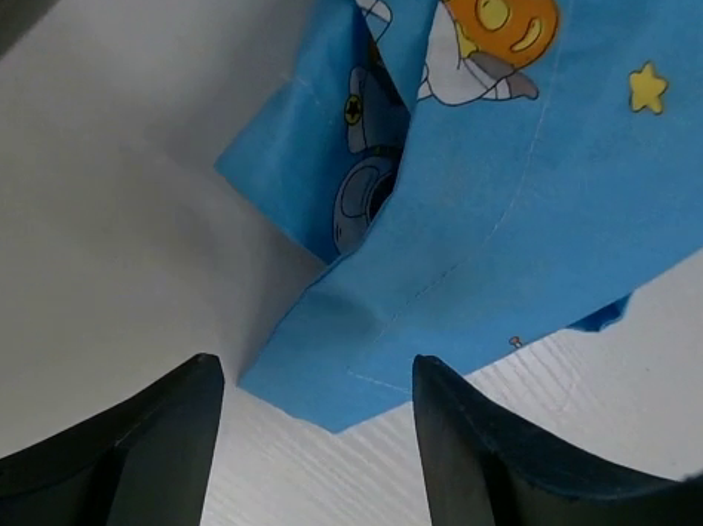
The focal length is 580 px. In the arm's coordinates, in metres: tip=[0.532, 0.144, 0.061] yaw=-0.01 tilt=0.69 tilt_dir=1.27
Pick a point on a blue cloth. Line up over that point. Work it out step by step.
Blue cloth: pixel (574, 110)
Where the gripper would land: (302, 348)
Error right in the picture ≈ 0.058 m
Error up in the picture ≈ 0.063 m
Picture right, in the arm's axes = (cos(yaw), sin(yaw)) = (cos(-0.01), sin(-0.01)) = (1.000, -0.010)
Picture up, in the arm's axes = (-sin(yaw), cos(yaw)) = (0.010, 1.000)
Move = error right × picture right + error up × picture up = 0.058 × (1.000, -0.010) + 0.063 × (0.010, 1.000) = (0.059, 0.062) m
Target = tip + move = (0.532, 0.144) + (0.059, 0.062) = (0.591, 0.206) m
Distance to move = √(0.059² + 0.062²) = 0.086 m
Lined up before moving (within 0.02 m)? 0.086 ≥ 0.02, so no
